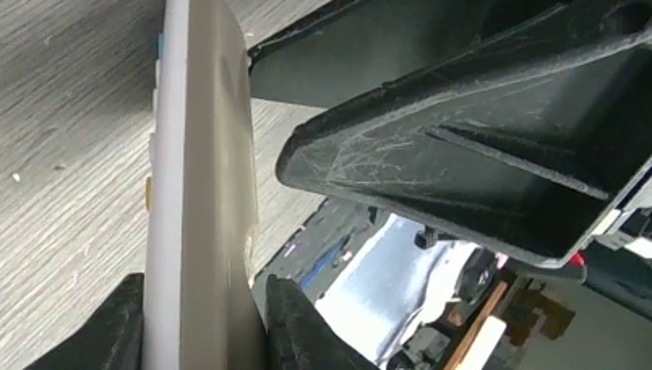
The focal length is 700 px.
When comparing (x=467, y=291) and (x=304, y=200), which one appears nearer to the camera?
(x=304, y=200)

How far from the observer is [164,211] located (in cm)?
12.4

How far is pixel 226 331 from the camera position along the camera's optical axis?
0.360ft

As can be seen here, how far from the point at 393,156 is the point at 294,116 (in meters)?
0.134

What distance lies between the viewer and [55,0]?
15.3 centimetres

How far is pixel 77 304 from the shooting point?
22.4 cm

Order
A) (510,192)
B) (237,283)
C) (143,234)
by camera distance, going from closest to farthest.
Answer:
(237,283), (510,192), (143,234)

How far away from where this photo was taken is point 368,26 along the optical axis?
19.8 centimetres

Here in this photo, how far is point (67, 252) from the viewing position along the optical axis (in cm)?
20.5

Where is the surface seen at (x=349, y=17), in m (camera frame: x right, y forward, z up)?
(0.006, 0.194, 0.046)

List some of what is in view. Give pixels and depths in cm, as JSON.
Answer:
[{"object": "remote control", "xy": [198, 159], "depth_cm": 13.4}]

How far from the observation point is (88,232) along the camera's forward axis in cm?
21.0

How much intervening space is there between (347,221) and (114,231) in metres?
0.245

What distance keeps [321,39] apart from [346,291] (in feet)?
1.217

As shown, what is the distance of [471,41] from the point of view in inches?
8.41

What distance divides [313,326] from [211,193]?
0.035m

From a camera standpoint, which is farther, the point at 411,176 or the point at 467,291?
the point at 467,291

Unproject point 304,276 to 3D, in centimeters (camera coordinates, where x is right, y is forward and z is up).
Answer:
(-1.5, 43.0, -5.6)
